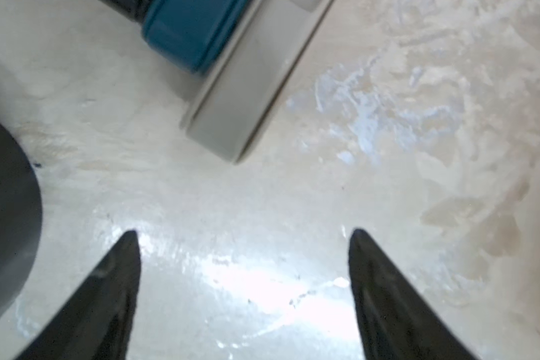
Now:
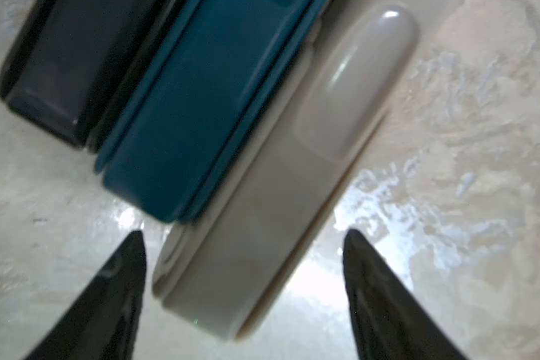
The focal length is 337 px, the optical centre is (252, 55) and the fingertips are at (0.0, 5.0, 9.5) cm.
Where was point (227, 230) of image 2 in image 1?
[233, 72]
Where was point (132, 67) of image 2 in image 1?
out of view
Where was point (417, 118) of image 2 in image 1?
[376, 24]
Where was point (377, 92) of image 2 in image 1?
out of view
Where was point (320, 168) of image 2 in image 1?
[298, 20]
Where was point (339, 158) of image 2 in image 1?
[311, 11]
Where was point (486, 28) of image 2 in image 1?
out of view
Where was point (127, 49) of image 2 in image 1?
out of view
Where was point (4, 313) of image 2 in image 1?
[57, 178]
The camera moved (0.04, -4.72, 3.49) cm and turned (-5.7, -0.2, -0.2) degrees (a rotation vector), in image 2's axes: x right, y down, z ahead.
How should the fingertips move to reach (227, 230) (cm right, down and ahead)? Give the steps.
Match in image 1: (233, 72)
Lens distortion: small
With the camera's turn undone = (233, 72) rotated by (5.7, 0.2, 0.2) degrees = (234, 38)
Shift in y = 38 - 230 = -192 px
Pixels from centre = 38 - 55 = -17 px
Depth = (focal length · move down - pixels from centre · move ahead) / shift = (337 · (-4.72) - (-17) · 3.49) / (-192) = (-1590.64 - (-59.33)) / (-192) = -1531.31 / (-192) = 8.0 cm
Right of the camera ≈ -0.6 cm
Down from the camera ≈ 3.9 cm
From the fingertips = (right, down, depth) - fingertips = (-0.6, 3.9, 8.0) - (0.0, 5.0, 9.5) = (-0.6, -1.1, -1.5) cm
Would closing now pinch that exact spot? maybe
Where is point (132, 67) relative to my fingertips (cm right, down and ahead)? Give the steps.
Match in image 1: out of view, so can't triangulate
Depth ≈ 7.8 cm
Right of the camera = (x - centre x) · depth / focal length = (132 - 252) · 7.8 / 337 = -2.8 cm
Down from the camera = (y - centre y) · depth / focal length = (67 - 55) · 7.8 / 337 = 0.3 cm
From the fingertips = (right, down, depth) - fingertips = (-2.8, 0.3, 7.8) - (0.0, 5.0, 9.5) = (-2.8, -4.7, -1.7) cm
Would closing now pinch that exact spot? no
